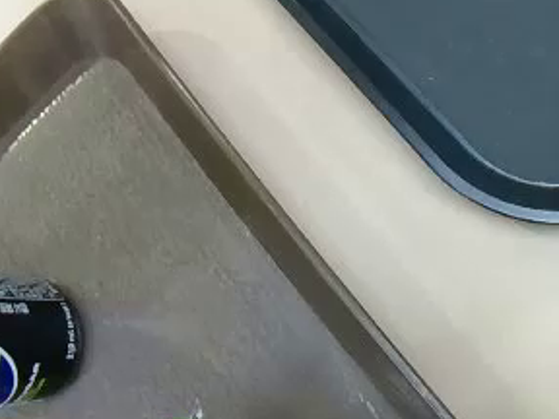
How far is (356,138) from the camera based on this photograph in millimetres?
252

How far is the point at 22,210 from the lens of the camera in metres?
0.28

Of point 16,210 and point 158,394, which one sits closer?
point 158,394

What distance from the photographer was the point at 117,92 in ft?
0.91

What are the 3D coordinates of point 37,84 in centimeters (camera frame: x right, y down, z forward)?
(-10.4, -5.3, 28.6)

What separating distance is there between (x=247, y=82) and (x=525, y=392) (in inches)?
6.05

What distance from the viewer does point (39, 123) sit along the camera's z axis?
11.29 inches

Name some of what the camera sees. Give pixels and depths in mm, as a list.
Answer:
- brown tray (224,293): 256 mm

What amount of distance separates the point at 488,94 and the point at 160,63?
0.12 meters

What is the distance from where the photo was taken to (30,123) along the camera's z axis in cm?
28.8

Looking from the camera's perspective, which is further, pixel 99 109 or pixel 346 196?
pixel 99 109

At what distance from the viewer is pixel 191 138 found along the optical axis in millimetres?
267

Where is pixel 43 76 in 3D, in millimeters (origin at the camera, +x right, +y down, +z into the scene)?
(-102, -56, 286)

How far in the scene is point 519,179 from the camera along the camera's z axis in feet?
0.76

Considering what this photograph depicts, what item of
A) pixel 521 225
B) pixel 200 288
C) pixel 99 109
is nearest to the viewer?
pixel 521 225

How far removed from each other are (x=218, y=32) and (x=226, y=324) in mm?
114

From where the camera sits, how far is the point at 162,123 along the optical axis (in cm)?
27.1

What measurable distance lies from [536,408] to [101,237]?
0.577 ft
